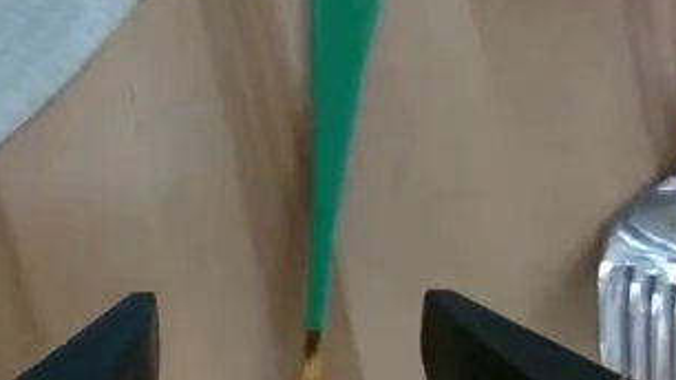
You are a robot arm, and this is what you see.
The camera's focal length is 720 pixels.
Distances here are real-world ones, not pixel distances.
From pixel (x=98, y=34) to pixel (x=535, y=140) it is 0.108 m.
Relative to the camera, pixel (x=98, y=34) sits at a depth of 0.163 m.
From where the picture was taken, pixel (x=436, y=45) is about 0.178 m away.
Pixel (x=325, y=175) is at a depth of 0.174 m.
